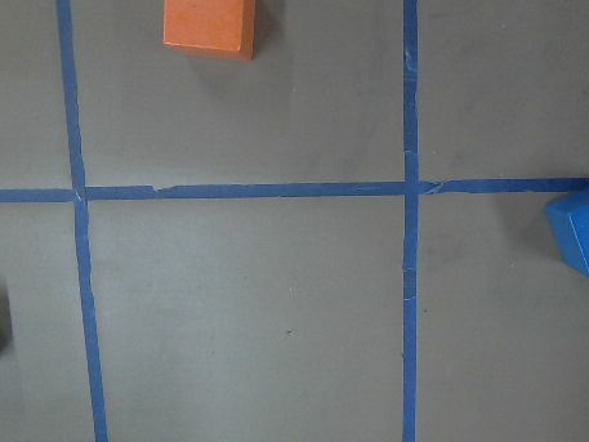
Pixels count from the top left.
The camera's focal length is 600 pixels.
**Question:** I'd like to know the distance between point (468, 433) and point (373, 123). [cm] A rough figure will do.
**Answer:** Looks like 25 centimeters.

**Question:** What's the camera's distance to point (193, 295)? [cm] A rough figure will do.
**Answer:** I'd estimate 46 centimeters.

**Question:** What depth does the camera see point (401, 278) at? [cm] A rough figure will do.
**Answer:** Roughly 44 centimeters.

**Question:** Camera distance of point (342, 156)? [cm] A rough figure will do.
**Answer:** Point (342, 156) sits about 44 centimeters away.

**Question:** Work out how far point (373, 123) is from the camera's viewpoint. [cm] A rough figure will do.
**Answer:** Roughly 43 centimeters.

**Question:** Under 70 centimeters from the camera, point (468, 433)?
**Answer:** Yes.

